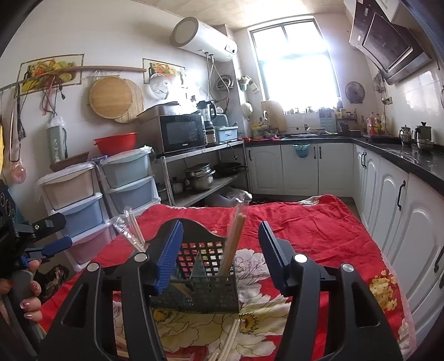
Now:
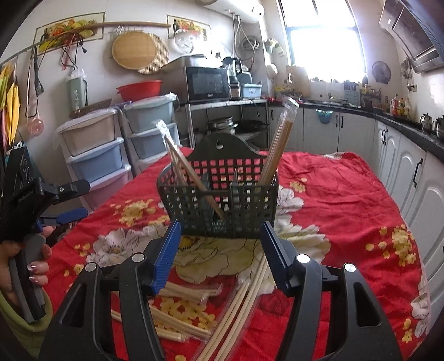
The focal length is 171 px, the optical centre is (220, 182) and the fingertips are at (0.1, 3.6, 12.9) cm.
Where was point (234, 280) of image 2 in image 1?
[205, 350]
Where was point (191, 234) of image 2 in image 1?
[165, 307]
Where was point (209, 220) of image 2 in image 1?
[178, 298]
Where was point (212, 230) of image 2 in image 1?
[183, 305]
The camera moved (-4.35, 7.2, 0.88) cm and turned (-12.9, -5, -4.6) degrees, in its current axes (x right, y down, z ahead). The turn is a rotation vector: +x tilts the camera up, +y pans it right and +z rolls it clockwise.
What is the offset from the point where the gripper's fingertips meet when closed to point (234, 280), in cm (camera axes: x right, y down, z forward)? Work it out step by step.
Same point in image 1: (205, 350)
Lens distortion: too large to triangulate
Depth by eye ≈ 20.1 cm
Right of the camera ≈ 1.9 cm
Down from the camera ≈ 13.0 cm
From the fingertips = (right, down, depth) - fingertips = (1.9, 13.0, 20.1) - (0.1, 3.6, 12.9) = (1.8, 9.4, 7.2) cm
Would closing now pinch that exact spot? no
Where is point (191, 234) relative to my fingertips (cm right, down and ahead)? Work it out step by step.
Same point in image 1: (165, 307)
Lens distortion: too large to triangulate
Depth by eye ≈ 27.8 cm
Right of the camera ≈ -4.9 cm
Down from the camera ≈ 8.7 cm
From the fingertips = (right, down, depth) - fingertips = (-4.9, 8.7, 27.8) - (0.1, 3.6, 12.9) = (-5.0, 5.1, 14.9) cm
Would closing now pinch that exact spot? no
